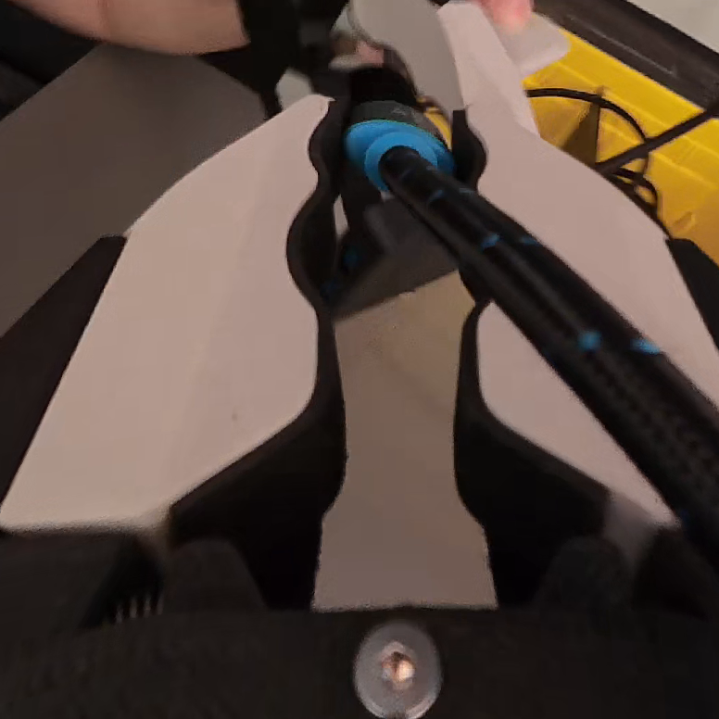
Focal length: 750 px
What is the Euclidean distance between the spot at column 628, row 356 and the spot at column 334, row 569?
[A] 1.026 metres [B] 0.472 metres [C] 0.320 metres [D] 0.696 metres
[C]
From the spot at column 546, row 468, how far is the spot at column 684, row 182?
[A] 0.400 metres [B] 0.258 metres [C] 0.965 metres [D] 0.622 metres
[D]
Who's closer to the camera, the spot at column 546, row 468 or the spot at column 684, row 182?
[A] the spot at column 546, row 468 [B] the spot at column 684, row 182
[A]
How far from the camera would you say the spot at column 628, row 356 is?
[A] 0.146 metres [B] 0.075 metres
[B]
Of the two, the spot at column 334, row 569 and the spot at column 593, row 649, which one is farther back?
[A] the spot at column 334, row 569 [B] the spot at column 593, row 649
[A]
